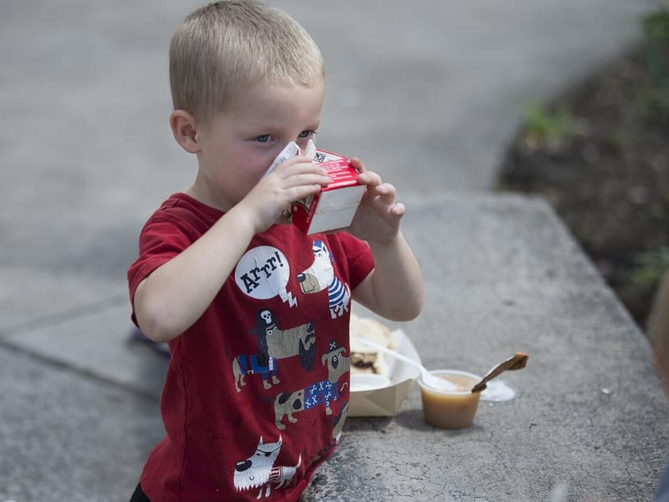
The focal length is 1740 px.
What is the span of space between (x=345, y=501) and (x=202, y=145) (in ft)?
3.43

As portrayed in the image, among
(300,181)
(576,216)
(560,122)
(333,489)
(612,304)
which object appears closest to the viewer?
(300,181)

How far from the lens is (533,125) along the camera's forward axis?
39.6 feet

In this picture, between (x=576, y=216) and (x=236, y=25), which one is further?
(x=576, y=216)

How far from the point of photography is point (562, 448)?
16.3 feet

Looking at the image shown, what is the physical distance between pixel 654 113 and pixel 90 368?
19.1 ft

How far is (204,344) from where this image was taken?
3.93m

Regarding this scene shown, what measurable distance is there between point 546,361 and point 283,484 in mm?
1912

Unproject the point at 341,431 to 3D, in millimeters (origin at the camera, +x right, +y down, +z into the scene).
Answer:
(20, 503, 4860)

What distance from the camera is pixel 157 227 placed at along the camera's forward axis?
3857 mm

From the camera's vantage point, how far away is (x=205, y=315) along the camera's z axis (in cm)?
392

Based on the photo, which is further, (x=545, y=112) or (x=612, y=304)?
(x=545, y=112)

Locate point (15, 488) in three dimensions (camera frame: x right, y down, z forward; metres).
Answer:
(-1.18, 0.88, 6.43)

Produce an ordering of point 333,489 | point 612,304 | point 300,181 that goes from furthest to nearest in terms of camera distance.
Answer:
point 612,304 → point 333,489 → point 300,181

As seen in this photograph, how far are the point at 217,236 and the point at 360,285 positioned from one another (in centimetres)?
106

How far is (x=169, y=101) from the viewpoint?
13.8 metres

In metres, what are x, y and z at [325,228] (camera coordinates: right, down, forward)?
(-0.02, -0.05, 3.81)

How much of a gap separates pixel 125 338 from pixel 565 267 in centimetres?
235

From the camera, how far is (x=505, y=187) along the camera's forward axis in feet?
37.3

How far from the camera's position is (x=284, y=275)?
160 inches

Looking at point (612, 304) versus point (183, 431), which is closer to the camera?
point (183, 431)

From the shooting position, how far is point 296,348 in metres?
4.14

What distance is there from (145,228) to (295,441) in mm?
686
